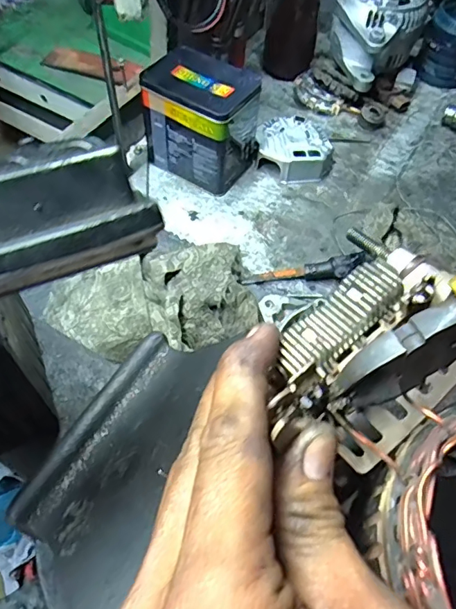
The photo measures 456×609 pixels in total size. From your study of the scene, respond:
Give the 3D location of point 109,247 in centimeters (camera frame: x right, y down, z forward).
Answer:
(-3.0, -1.4, 12.2)

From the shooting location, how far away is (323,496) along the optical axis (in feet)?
0.485

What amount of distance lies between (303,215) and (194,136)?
171 mm

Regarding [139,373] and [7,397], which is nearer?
[7,397]

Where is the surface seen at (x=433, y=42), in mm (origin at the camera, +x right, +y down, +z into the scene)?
(330, -421, 772)

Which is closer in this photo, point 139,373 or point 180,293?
point 139,373

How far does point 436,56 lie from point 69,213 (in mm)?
849

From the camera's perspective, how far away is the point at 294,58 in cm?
76.5

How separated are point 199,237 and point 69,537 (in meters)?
0.413

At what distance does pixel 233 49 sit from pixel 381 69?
23.0cm

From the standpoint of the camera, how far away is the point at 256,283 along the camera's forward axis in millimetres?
572

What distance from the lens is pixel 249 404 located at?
5.54 inches

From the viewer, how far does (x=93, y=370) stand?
367 millimetres

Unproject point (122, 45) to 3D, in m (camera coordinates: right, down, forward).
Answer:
(-0.206, -0.504, 0.935)

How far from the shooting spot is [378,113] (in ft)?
2.403

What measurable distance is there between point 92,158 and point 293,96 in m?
0.726

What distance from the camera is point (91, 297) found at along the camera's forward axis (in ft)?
1.597

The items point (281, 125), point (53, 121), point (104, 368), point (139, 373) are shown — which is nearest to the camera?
point (139, 373)

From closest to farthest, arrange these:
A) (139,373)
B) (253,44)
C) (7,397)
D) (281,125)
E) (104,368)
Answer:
(7,397) < (139,373) < (104,368) < (281,125) < (253,44)

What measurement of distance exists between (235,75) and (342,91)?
9.26 inches

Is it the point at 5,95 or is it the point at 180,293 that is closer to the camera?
the point at 180,293

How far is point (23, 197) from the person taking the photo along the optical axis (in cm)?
11.6

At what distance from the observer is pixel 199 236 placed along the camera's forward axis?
60.5cm
